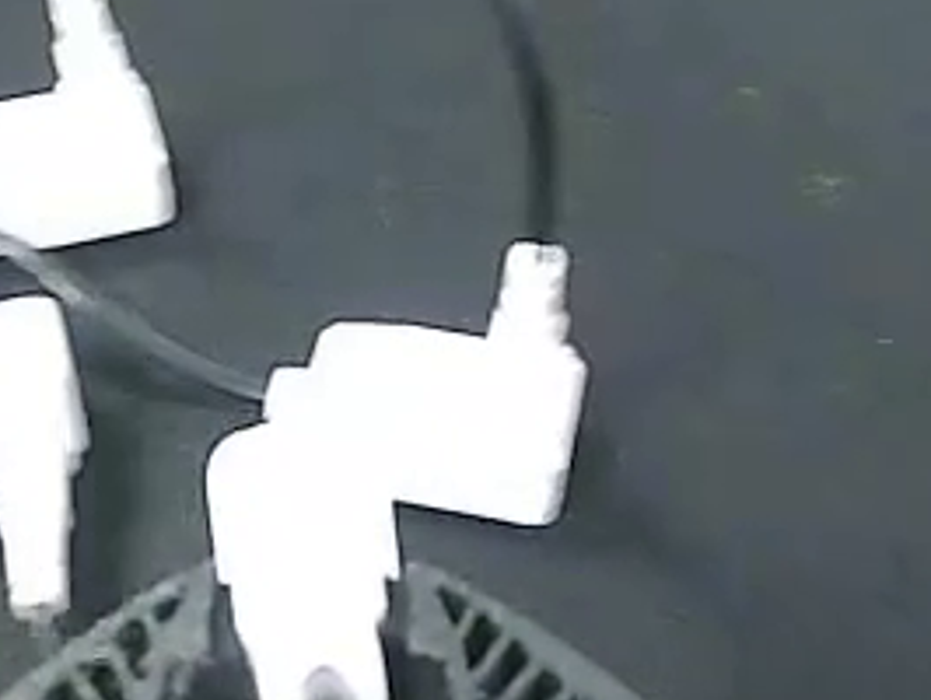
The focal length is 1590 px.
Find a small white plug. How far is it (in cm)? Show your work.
Pixel: (467, 418)
Endpoints: (314, 348), (583, 393)
Span in the image = sqrt((583 - 314)**2 + (393 - 348)**2) = 273 px
Real span ~ 5.0 cm
Distance from the camera = focal length * real span / span in the image = 1590 * 5.0 / 273 = 29.1 cm
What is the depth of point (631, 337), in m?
0.311
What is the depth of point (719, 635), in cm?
27.4
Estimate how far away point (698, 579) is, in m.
0.281
